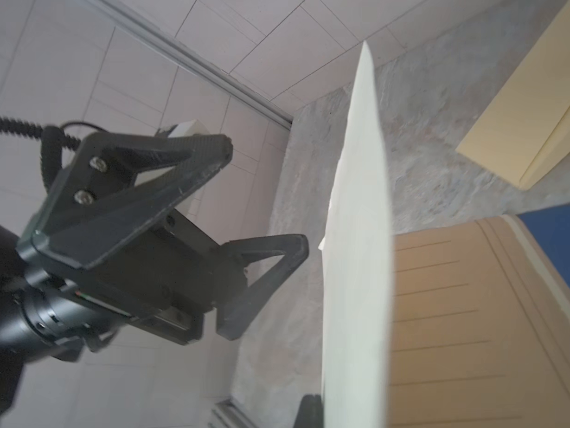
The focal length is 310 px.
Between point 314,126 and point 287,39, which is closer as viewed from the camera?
point 287,39

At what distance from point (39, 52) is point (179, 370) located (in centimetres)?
67.5

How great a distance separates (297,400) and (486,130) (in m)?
0.523

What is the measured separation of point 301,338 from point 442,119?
44.6 cm

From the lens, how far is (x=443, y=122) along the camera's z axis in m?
0.478

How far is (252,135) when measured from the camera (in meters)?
0.879

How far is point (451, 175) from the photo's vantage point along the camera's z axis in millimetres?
441

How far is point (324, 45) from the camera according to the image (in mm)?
644

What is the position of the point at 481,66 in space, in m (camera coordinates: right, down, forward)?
(0.299, -0.207, 0.449)

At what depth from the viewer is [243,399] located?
705 millimetres

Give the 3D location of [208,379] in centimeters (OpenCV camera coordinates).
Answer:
(-18.7, 38.7, 78.7)

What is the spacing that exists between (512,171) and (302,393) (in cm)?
48.0

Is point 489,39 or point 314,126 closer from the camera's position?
point 489,39

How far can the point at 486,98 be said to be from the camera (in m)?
0.428

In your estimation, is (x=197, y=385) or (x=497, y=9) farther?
(x=197, y=385)

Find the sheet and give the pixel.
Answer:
[357,269]

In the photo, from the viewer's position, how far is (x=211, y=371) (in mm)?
793

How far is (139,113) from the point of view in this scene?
2.441 feet
